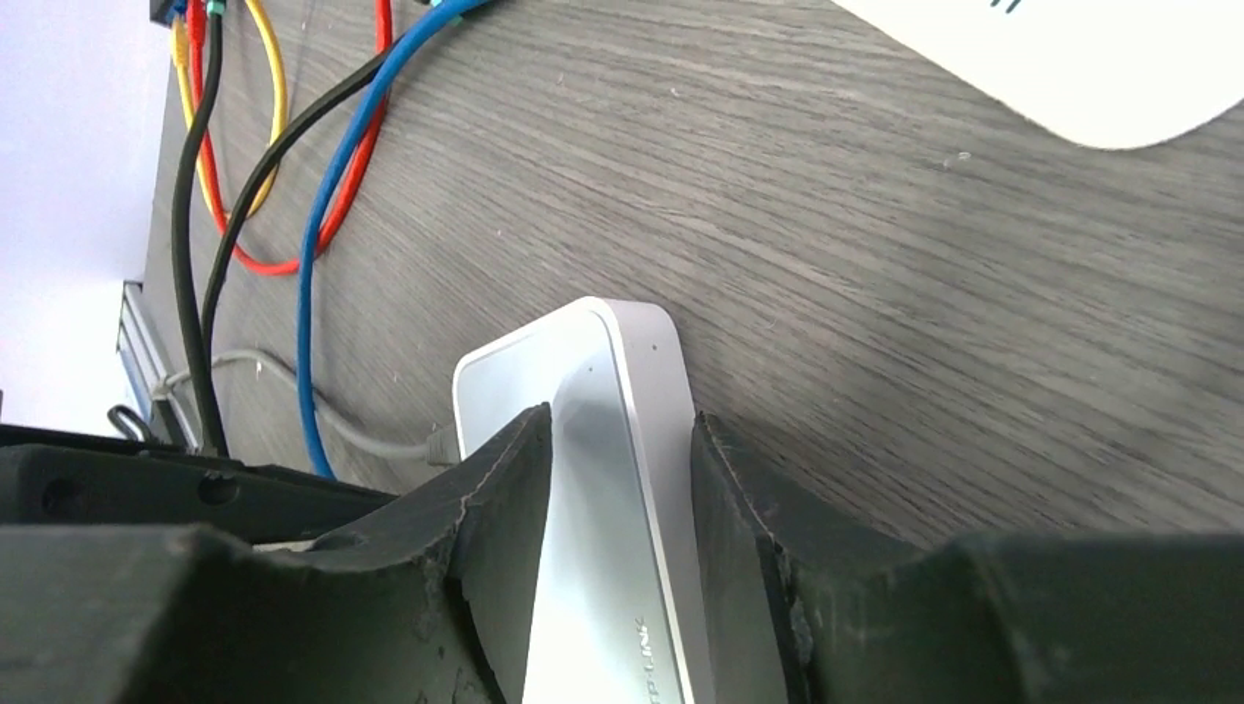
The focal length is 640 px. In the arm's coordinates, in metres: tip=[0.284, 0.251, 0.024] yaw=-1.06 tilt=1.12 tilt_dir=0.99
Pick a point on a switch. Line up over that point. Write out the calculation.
Switch: pixel (616, 484)
Going straight down, the gripper lands at: (612, 425)
Gap right in the image ≈ 0.005 m
Gap up in the image ≈ -0.013 m
Image right, in the arm's axes = (cos(yaw), sin(yaw)) = (cos(-1.06), sin(-1.06)) = (0.489, -0.872)
Image up, in the arm's axes = (-sin(yaw), cos(yaw)) = (0.872, 0.489)
Move = gap right × image right + gap up × image up = 0.005 × (0.489, -0.872) + (-0.013) × (0.872, 0.489) = (-0.009, -0.011) m
Target = tip + move = (0.284, 0.251) + (-0.009, -0.011) = (0.275, 0.240) m
Distance to move = √((-0.009)² + (-0.011)²) = 0.014 m
Lined up already (within 0.02 m)? 0.014 < 0.02, so yes
